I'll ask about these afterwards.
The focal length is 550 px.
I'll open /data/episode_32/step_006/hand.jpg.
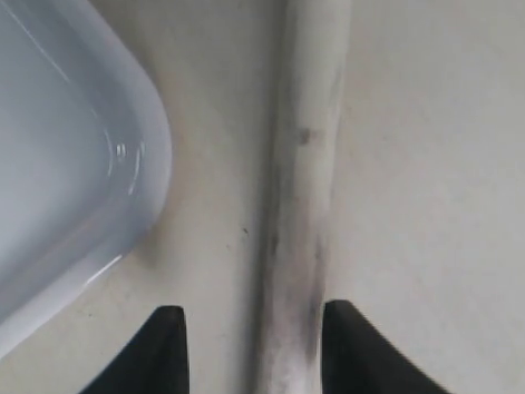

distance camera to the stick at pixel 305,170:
0.128 m
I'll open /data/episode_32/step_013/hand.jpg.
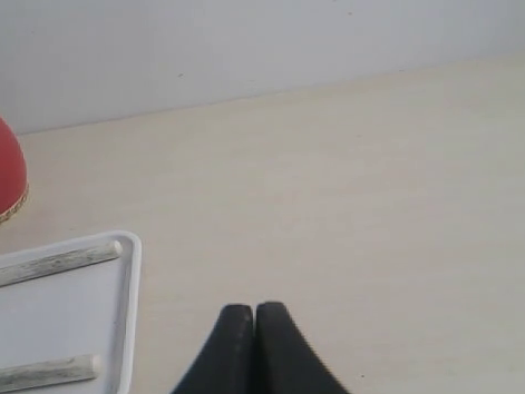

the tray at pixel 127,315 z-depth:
0.378 m
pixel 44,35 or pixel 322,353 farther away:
pixel 44,35
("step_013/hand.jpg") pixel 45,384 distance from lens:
0.347 m
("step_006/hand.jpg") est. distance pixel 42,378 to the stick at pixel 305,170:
0.086 m
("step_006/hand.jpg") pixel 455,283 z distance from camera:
0.130 m
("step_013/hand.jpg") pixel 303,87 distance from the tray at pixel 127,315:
0.384 m
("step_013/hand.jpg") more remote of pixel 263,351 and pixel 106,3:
pixel 106,3
